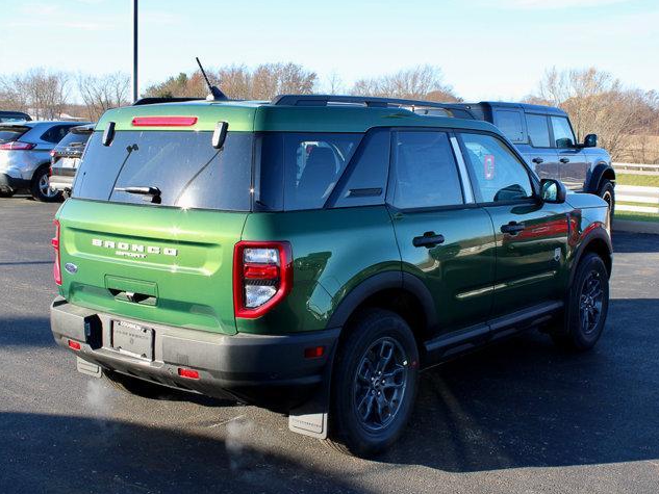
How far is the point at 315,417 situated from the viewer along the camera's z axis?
404cm

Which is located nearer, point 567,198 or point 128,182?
point 128,182

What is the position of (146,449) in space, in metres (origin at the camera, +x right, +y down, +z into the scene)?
(-1.01, 1.12, 4.35)

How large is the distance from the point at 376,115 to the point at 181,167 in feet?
3.83

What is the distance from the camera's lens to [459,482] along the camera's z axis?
159 inches

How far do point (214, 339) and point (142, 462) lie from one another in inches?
35.5

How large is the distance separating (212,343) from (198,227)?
1.87ft

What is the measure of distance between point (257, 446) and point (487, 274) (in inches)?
73.2

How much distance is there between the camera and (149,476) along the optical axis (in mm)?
4001

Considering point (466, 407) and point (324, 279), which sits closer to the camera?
point (324, 279)

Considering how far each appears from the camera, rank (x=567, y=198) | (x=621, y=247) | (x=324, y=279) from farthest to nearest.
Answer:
(x=621, y=247) > (x=567, y=198) > (x=324, y=279)

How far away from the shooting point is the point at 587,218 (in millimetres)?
6343

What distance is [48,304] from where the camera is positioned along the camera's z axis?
25.2 ft

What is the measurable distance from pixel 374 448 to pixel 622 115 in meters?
54.6

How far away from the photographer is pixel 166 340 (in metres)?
3.95

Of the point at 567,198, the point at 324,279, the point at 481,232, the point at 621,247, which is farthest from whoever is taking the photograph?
the point at 621,247

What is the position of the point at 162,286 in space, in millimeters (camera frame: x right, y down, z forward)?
(-840, 199, 3984)

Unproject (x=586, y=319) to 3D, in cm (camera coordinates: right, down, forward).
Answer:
(211, 60, 649)

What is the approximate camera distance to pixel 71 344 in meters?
4.43

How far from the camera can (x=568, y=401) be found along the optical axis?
208 inches

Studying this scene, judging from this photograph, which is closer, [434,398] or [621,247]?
[434,398]

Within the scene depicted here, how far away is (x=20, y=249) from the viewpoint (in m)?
11.0

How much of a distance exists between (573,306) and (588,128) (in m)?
49.5
